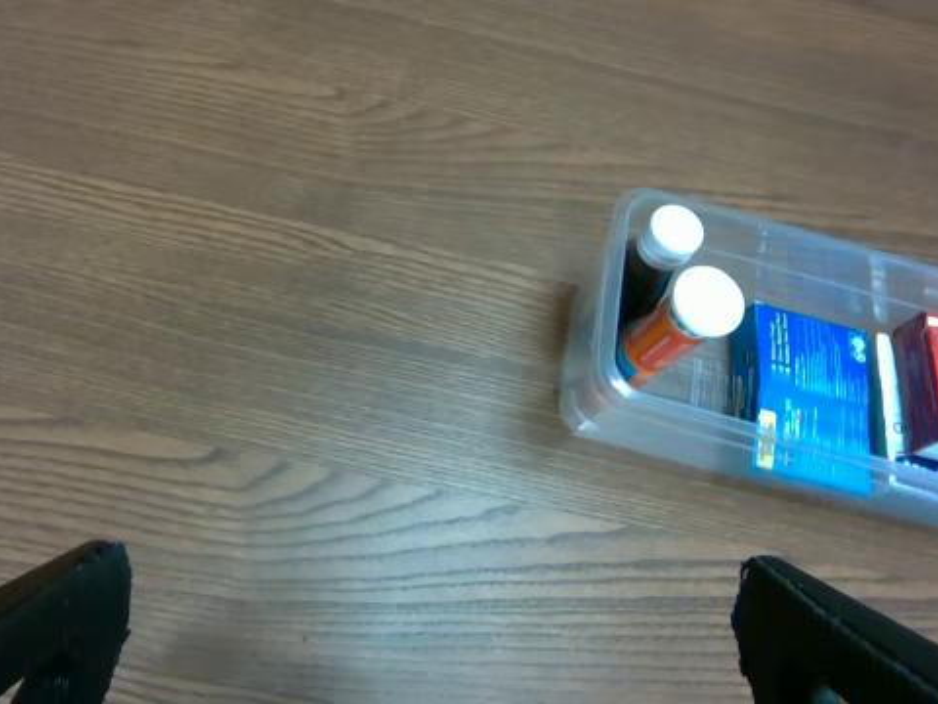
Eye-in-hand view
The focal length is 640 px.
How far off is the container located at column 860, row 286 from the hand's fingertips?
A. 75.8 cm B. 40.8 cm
B. 40.8 cm
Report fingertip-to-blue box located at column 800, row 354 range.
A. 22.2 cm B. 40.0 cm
B. 40.0 cm
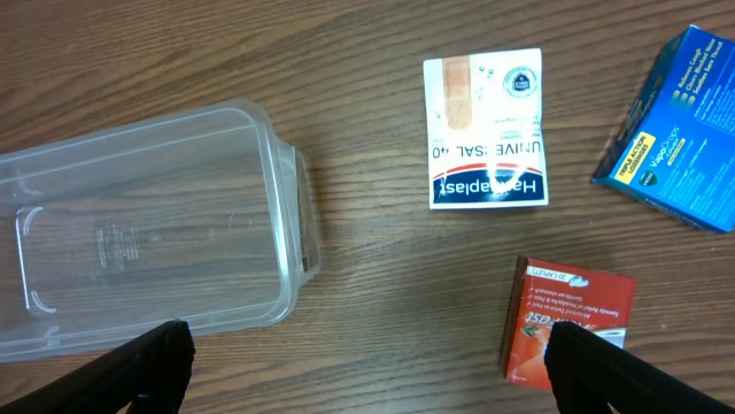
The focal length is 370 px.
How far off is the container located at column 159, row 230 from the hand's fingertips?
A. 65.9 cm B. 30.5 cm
B. 30.5 cm
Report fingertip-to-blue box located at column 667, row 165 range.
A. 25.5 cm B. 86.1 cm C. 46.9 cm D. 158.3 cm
A. 25.5 cm
